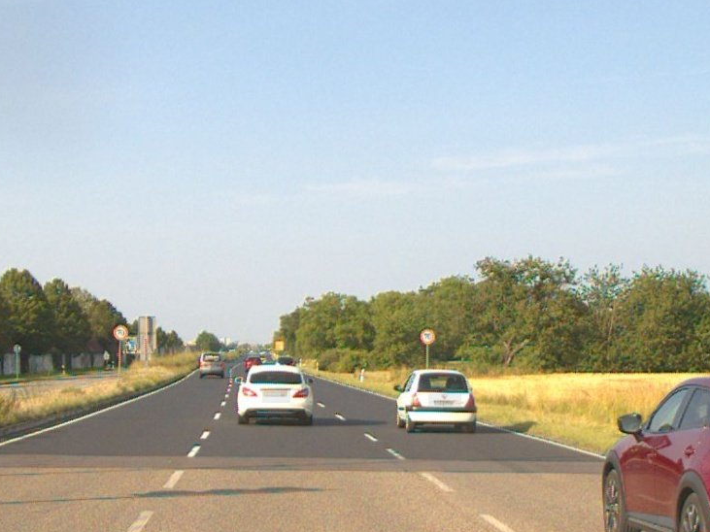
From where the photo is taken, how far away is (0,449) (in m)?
26.9

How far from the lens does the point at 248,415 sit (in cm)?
3778

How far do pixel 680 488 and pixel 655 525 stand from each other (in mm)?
1025

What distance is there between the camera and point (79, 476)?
2111 cm

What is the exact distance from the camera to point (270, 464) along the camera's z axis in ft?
78.4

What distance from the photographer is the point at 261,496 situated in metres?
18.5

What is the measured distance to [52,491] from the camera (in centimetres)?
1850

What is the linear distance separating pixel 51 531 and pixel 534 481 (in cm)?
895

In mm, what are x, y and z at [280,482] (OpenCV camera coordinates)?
(-984, 2729, 20605)

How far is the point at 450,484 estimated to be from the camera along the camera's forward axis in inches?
807

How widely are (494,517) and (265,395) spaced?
21405 mm

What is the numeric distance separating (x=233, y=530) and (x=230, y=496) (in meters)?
3.75

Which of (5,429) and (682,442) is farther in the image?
(5,429)

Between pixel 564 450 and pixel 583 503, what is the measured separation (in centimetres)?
1072

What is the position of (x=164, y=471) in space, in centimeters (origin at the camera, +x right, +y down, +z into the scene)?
(-272, 280, 2226)

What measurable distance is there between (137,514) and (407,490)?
4.55m

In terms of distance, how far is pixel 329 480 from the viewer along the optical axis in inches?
831

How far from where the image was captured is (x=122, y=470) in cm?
2205

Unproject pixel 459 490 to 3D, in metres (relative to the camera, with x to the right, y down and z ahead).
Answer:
(1.32, 2.69, 19.64)
